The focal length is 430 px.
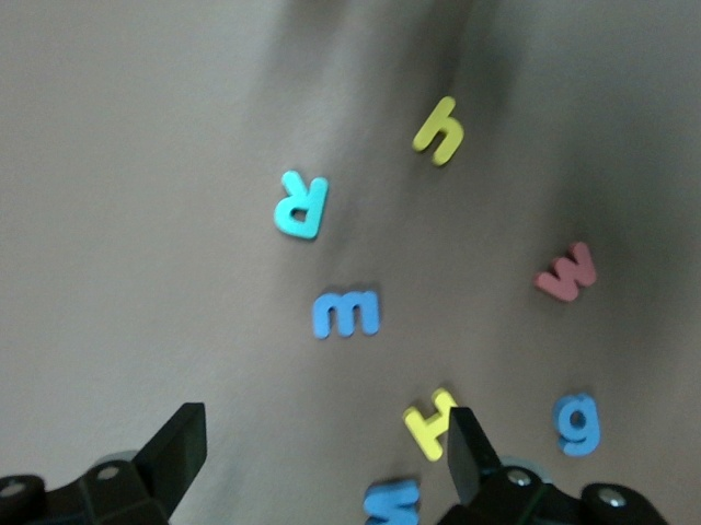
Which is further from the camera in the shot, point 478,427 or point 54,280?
point 54,280

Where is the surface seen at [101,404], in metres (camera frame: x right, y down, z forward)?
(-0.143, 0.078, 0.239)

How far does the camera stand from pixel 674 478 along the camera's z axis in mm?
257

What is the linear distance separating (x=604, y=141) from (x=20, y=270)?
345mm

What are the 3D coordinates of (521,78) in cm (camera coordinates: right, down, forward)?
(9.9, -11.1, 24.8)

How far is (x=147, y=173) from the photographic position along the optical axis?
0.24m

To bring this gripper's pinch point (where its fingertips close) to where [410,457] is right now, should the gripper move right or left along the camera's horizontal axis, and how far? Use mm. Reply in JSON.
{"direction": "right", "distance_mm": 43}

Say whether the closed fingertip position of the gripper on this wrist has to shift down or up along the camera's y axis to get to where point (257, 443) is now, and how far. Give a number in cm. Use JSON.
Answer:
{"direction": "down", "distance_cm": 4.0}

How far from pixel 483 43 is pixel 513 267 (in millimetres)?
132

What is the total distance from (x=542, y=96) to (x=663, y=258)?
122mm

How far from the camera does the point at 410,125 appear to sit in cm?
24.5

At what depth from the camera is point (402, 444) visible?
24.8 cm

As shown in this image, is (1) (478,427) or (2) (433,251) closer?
(1) (478,427)

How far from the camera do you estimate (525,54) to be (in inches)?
9.74

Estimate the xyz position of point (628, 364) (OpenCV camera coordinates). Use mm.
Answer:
(166, 59, 254)

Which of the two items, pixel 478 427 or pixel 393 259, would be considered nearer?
pixel 478 427

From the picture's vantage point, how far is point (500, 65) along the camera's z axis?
0.25 metres

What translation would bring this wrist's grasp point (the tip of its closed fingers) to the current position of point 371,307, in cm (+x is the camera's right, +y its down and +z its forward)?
(2.0, -3.9, 7.4)

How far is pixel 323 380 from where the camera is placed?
24.5cm

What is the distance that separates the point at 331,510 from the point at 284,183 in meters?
0.19

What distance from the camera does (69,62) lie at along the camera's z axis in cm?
23.4

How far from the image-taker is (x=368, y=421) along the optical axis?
24.7 cm

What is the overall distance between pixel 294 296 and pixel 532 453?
17.0 cm

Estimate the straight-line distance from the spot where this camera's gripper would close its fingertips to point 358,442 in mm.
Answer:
93
